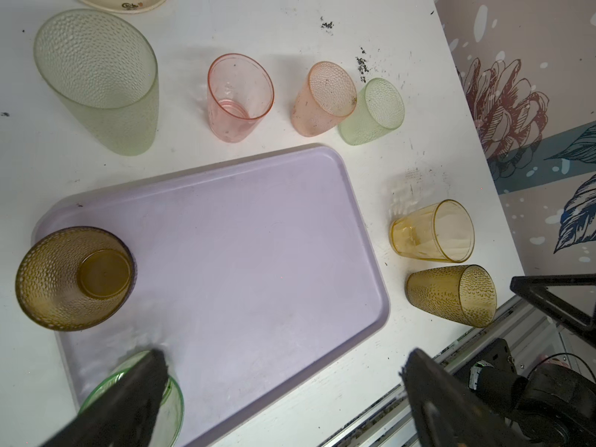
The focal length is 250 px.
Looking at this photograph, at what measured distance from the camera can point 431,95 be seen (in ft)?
1.760

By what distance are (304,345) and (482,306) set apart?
23.7cm

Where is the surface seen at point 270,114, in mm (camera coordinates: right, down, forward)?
(-42, -152, 367)

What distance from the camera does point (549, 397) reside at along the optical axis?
0.346 m

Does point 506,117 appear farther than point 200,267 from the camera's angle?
Yes

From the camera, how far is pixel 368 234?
0.414 meters

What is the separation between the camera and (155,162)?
29.0 centimetres

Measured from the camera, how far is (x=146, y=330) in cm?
26.0

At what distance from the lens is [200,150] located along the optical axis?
0.316 meters

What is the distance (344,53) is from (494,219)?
1.481ft

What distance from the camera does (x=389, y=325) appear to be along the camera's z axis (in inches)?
15.93

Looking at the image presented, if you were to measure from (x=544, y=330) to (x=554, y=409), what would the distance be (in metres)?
0.313

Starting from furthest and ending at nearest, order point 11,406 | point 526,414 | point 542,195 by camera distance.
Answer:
point 542,195
point 526,414
point 11,406

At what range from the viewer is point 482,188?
0.565m

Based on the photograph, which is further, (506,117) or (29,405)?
(506,117)

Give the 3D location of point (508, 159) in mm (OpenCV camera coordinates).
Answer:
(485, -140, 608)

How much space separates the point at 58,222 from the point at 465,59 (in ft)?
2.763
